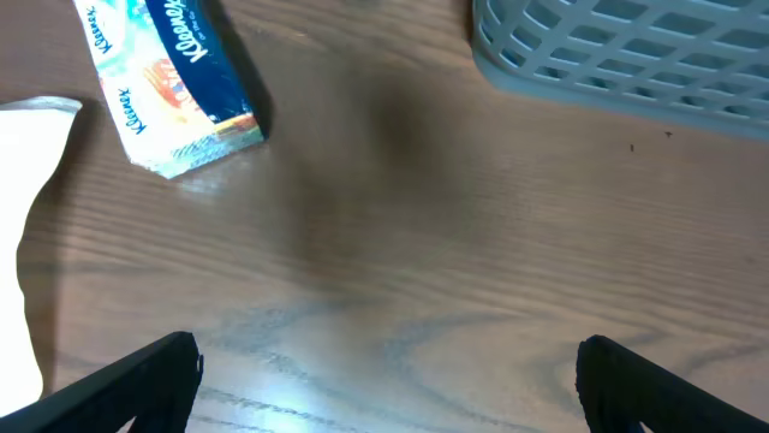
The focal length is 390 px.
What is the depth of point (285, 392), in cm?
25.4
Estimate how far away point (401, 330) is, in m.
0.27
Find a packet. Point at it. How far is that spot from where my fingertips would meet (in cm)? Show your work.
Where the fingertips would meet: pixel (383, 355), depth ≈ 9.5 cm
Packet: pixel (174, 94), depth ≈ 22.6 cm
Ahead = object depth − fingertip depth = 22.6 − 9.5 = 13.1 cm
Right of the fingertips ≈ -12.3 cm
Down from the fingertips ≈ -10.5 cm
Straight-line distance = √(ahead² + right² + down²) = √(13.1² + (-12.3)² + (-10.5)²) = 20.8 cm
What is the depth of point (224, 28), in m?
0.30
